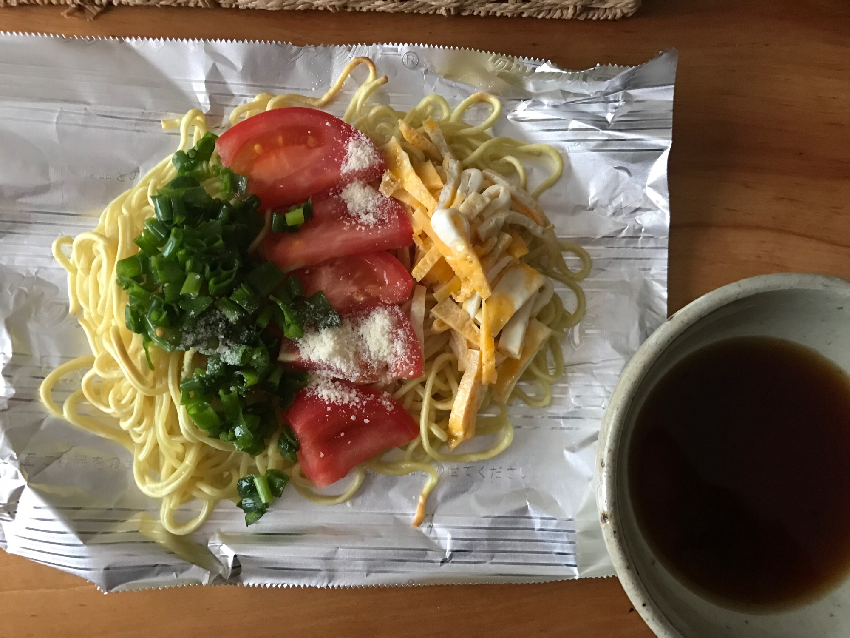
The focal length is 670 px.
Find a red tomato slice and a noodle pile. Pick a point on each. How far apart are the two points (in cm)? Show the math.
Red tomato slice: at (297, 154), depth ≈ 24.5 cm
Noodle pile: at (159, 389), depth ≈ 24.5 cm
Offset in the image plane ≈ 10.0 cm
Depth offset = 24.5 - 24.5 = 0.0 cm
Distance = sqrt(offset in the image plane^2 + depth offset^2) = sqrt(10.0^2 + 0.0^2) = 10.0 cm
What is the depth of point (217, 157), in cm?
25.3
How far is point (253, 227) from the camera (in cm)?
24.2
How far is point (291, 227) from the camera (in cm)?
24.3
